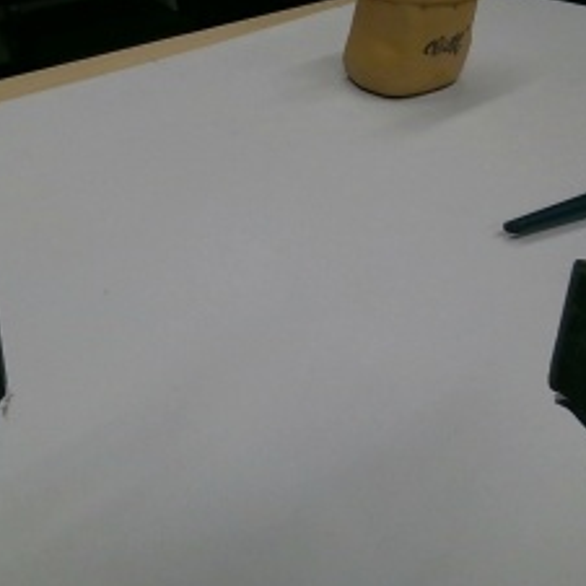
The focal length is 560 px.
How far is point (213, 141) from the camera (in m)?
0.338
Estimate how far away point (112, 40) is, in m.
1.174
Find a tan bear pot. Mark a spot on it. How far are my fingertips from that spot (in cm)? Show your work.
Where the fingertips would meet: pixel (289, 290), depth ≈ 11.2 cm
Tan bear pot: pixel (408, 42), depth ≈ 35.3 cm
Forward = object depth − fingertip depth = 35.3 − 11.2 = 24.1 cm
Right of the fingertips ≈ 9.7 cm
Down from the fingertips ≈ -15.2 cm
Straight-line distance = √(forward² + right² + down²) = √(24.1² + 9.7² + (-15.2)²) = 30.1 cm
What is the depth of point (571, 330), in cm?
9.0
